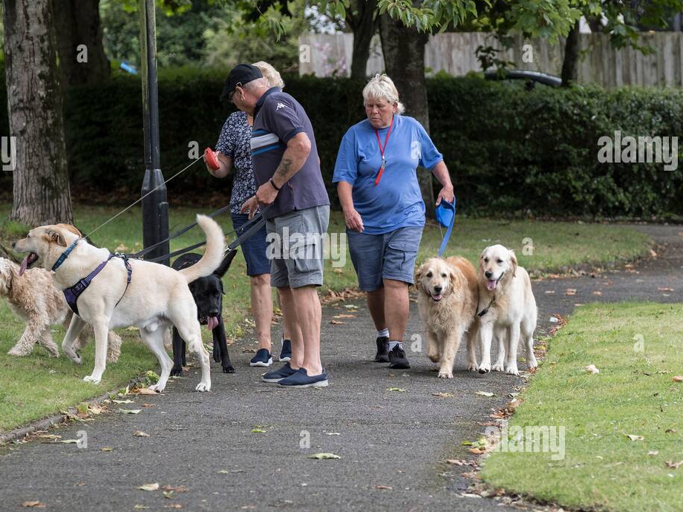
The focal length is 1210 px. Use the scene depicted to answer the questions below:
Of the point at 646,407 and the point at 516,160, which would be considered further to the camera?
the point at 516,160

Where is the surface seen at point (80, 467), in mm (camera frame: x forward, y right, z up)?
(6741, -1463, -1185)

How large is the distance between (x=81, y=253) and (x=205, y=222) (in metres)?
0.98

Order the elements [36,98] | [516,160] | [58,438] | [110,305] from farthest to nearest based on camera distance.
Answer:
[516,160] > [36,98] > [110,305] > [58,438]

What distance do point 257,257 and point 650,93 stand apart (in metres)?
15.2

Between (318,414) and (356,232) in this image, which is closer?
(318,414)

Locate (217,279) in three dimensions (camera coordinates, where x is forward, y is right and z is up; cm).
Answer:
(965, -99, -19)

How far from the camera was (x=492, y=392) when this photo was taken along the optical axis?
9.16 m

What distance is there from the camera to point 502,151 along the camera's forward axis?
77.3 feet

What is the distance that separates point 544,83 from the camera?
27.2 m

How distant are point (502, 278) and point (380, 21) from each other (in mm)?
12627

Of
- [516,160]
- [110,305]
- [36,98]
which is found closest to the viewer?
[110,305]

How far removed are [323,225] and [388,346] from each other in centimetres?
161

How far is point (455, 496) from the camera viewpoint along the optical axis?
6.19m

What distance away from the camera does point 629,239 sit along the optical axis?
19.7 m

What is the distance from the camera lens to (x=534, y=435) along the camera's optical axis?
732 centimetres

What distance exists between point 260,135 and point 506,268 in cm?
220

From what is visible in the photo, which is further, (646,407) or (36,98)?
(36,98)

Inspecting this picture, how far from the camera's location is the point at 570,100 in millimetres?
23238

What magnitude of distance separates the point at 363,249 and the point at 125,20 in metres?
38.5

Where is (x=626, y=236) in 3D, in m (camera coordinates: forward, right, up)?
(20.06, 4.68, 0.32)

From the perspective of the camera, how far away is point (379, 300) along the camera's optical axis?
10368 millimetres

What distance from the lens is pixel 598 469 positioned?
255 inches
